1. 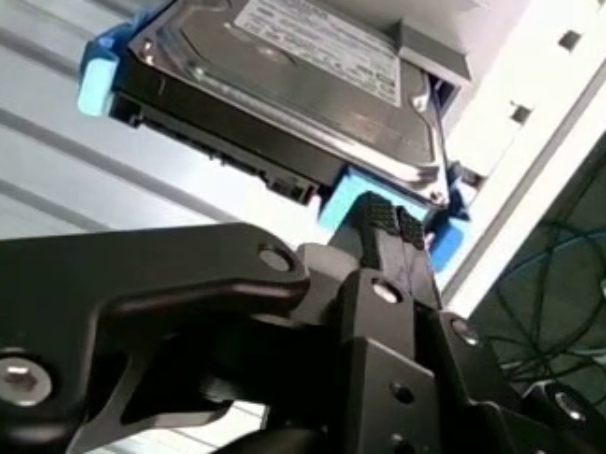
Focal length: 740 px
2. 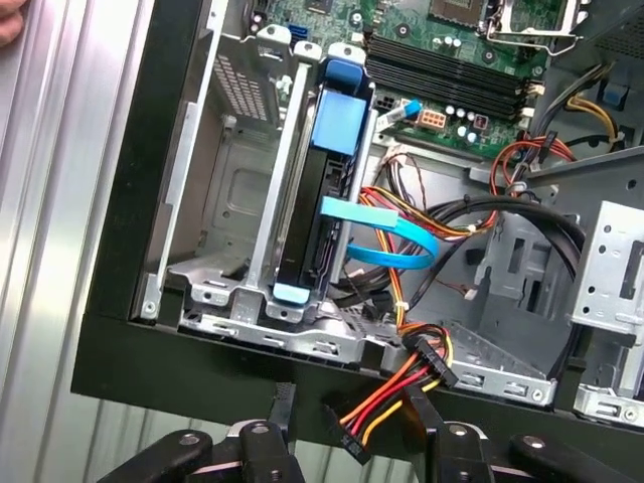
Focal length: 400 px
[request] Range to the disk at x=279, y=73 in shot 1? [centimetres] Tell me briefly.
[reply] Roughly 23 cm.
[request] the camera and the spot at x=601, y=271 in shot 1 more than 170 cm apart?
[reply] no
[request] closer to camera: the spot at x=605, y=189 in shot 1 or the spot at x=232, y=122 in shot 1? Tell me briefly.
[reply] The spot at x=232, y=122 in shot 1 is closer.
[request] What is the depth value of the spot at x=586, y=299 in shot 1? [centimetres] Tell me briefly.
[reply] Depth: 135 cm.
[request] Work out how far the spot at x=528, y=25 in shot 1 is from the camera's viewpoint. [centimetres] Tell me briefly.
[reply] About 34 cm from the camera.
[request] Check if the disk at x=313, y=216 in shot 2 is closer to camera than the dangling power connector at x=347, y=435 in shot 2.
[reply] no
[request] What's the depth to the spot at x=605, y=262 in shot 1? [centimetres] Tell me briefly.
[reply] That's 131 cm.
